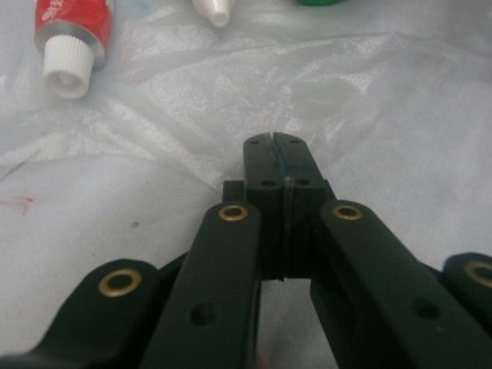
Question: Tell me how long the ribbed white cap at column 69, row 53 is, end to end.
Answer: 2 cm

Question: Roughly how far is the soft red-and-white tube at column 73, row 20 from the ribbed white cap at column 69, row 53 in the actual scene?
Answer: 1 cm

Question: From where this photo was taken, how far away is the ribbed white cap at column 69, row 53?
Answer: 11 cm

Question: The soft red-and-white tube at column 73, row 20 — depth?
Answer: 11 cm

